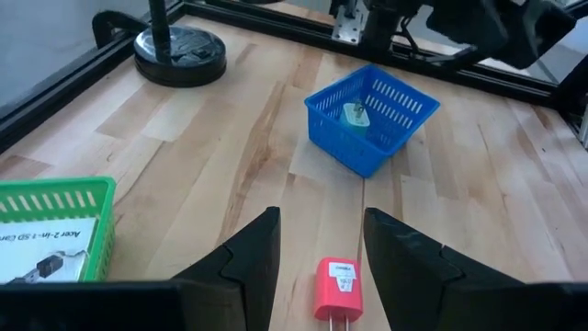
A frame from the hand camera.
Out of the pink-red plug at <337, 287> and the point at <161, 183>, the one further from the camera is the point at <161, 183>.
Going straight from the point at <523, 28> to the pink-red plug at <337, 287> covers 265mm.
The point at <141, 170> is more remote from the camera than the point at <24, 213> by 81mm.
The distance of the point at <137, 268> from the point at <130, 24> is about 377mm.
